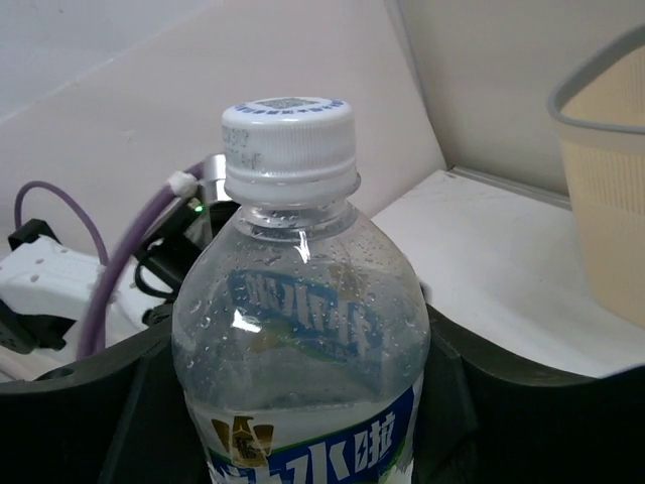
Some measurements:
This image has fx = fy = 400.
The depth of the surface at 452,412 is 7.9 centimeters.
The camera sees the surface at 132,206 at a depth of 74.8 centimeters.
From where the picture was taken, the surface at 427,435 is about 10.0 centimeters away.
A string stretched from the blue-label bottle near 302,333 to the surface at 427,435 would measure 4.7 centimeters.
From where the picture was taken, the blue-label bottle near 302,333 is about 8.1 centimeters away.
